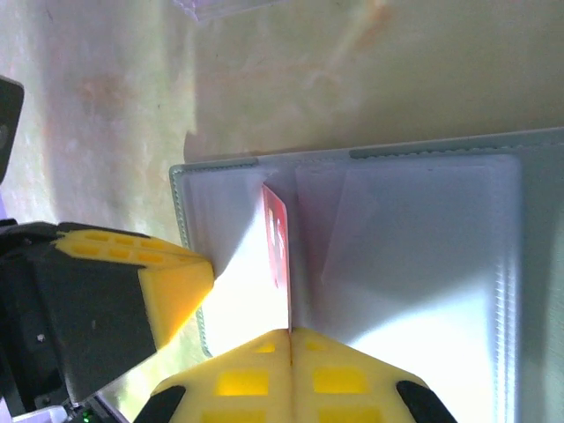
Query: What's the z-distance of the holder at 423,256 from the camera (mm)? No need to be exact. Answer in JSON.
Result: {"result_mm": 100}
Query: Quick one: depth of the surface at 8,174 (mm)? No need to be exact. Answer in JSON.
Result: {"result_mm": 410}
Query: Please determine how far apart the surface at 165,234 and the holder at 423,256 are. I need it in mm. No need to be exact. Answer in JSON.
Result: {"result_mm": 149}
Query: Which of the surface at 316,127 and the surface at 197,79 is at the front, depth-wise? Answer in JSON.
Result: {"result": "surface at 316,127"}
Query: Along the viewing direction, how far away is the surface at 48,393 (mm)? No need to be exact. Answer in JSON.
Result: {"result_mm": 130}
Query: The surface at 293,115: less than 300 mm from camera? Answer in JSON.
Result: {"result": true}
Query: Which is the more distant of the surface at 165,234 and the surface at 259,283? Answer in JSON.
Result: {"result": "surface at 165,234"}
